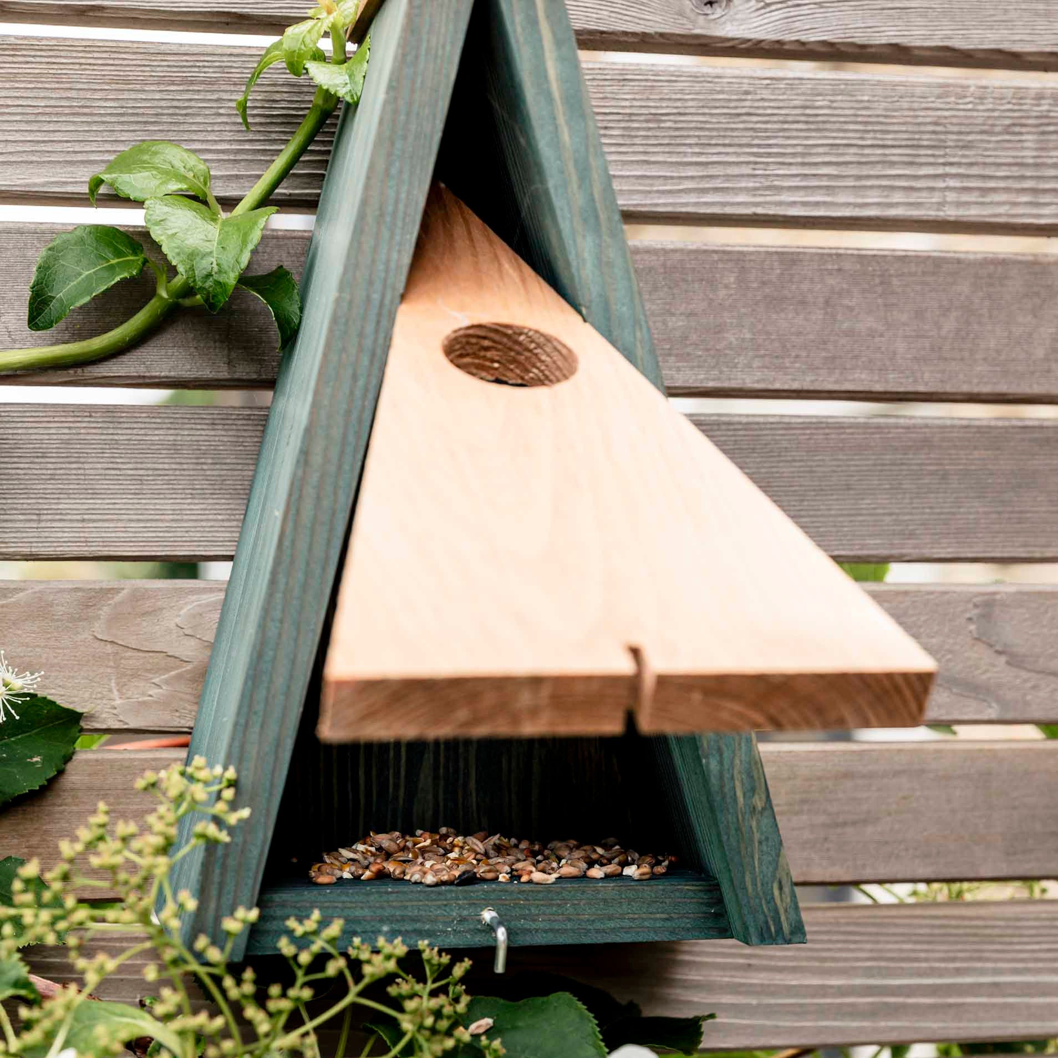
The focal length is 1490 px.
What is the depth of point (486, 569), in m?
0.35
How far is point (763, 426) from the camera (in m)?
0.62
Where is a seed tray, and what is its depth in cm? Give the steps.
Position in the image: (515, 908)
Endpoints: (262, 912), (723, 908)
Size in the image = sqrt((723 - 262)**2 + (912 - 908)**2) = 461 px
Physical size ~ 14.3 cm
Distance from the camera = focal length * physical size / size in the image = 1490 * 14.3 / 461 = 46.2 cm
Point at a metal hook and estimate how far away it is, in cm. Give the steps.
Position in the image: (500, 939)
Endpoints: (491, 908), (503, 971)
Size in the image = sqrt((503 - 491)**2 + (971 - 908)**2) = 64 px
Physical size ~ 2.0 cm
Distance from the camera = focal length * physical size / size in the image = 1490 * 2.0 / 64 = 46.6 cm
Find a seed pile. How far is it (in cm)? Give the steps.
Position in the image: (481, 861)
Endpoints: (312, 864), (674, 861)
Size in the image = sqrt((674 - 312)**2 + (864 - 861)**2) = 362 px
Physical size ~ 12.0 cm
Distance from the camera = focal length * physical size / size in the image = 1490 * 12.0 / 362 = 49.4 cm
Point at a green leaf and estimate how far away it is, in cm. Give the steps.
Position in the image: (205, 243)
Endpoints: (147, 204), (243, 268)
Size in the image = sqrt((243 - 147)**2 + (268 - 204)**2) = 115 px
Physical size ~ 4.1 cm
Distance from the camera = focal length * physical size / size in the image = 1490 * 4.1 / 115 = 53.1 cm
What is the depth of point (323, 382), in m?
0.42
